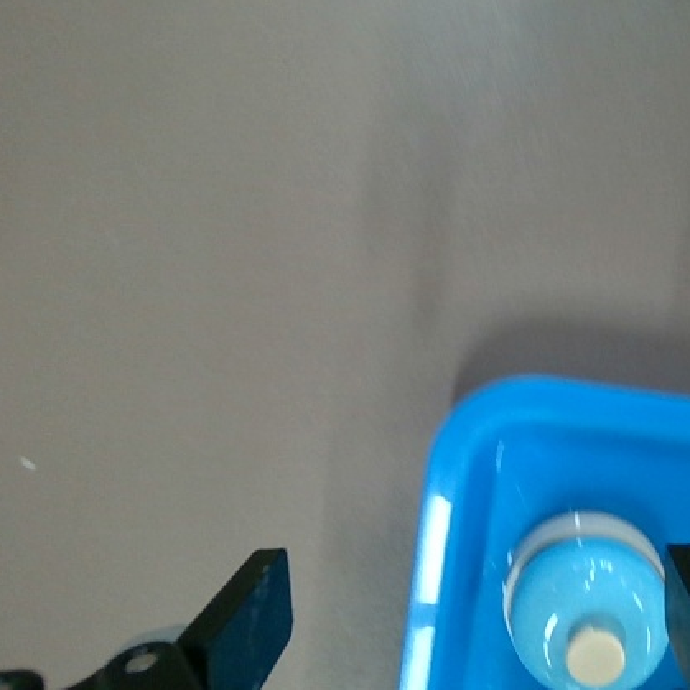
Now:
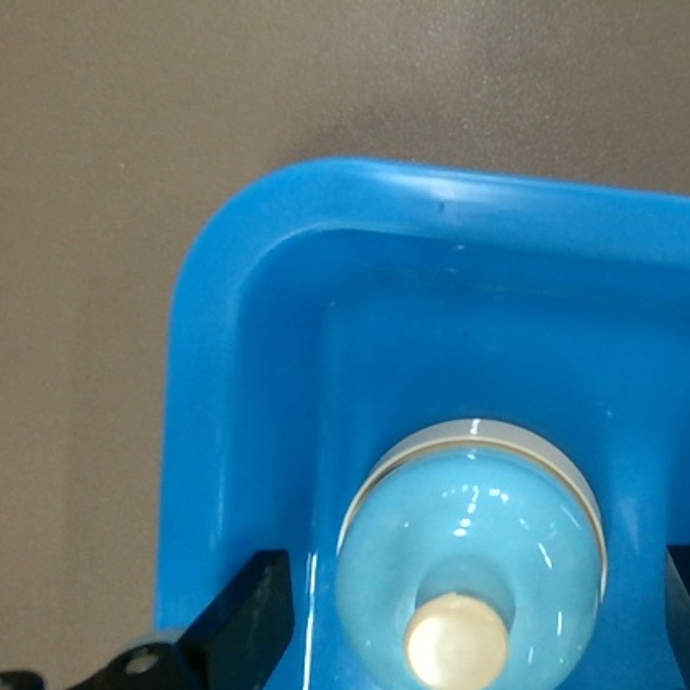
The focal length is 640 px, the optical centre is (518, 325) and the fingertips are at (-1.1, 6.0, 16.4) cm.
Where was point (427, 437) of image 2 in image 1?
[561, 525]
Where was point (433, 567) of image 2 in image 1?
[576, 613]
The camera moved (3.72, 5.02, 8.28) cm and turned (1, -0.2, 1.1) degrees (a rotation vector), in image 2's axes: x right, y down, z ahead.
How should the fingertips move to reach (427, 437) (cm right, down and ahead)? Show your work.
Same point in image 1: (561, 525)
Lens distortion: small
Without the rotation = (561, 525) rotated by (-1, 0.2, -1.1) degrees = (567, 536)
Shift in x = 567 − 427 = 140 px
Pixels from centre = 567 − 518 = 49 px
Depth = (focal length × move right − pixels from centre × move ahead) ÷ shift = (640 × 3.72 − 49 × 8.28) ÷ 140 = (2380.8 − 405.72) ÷ 140 = 1975.08 ÷ 140 = 14.1 cm
Right of the camera = (x − centre x) × depth ÷ focal length = (427 − 518) × 14.1 ÷ 640 = -2.0 cm
Down from the camera = (y − centre y) × depth ÷ focal length = (437 − 325) × 14.1 ÷ 640 = 2.5 cm
Offset = (right, down, depth) − fingertips = (-2.0, 2.5, 14.1) − (-1.1, 6.0, 16.4) = (-0.9, -3.5, -2.3) cm
Between the fingers? no
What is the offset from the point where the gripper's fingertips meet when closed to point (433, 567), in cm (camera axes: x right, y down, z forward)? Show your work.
Same point in image 1: (576, 613)
Lens distortion: small
Without the rotation = (576, 613) rotated by (-1, 0.2, -1.1) degrees = (584, 625)
Shift in x = 584 − 433 = 151 px
Pixels from centre = 584 − 518 = 66 px
Depth = (focal length × move right − pixels from centre × move ahead) ÷ shift = (640 × 3.72 − 66 × 8.28) ÷ 151 = (2380.8 − 546.48) ÷ 151 = 1834.32 ÷ 151 = 12.1 cm
Right of the camera = (x − centre x) × depth ÷ focal length = (433 − 518) × 12.1 ÷ 640 = -1.6 cm
Down from the camera = (y − centre y) × depth ÷ focal length = (567 − 325) × 12.1 ÷ 640 = 4.6 cm
Offset = (right, down, depth) − fingertips = (-1.6, 4.6, 12.1) − (-1.1, 6.0, 16.4) = (-0.5, -1.4, -4.3) cm
Between the fingers? no
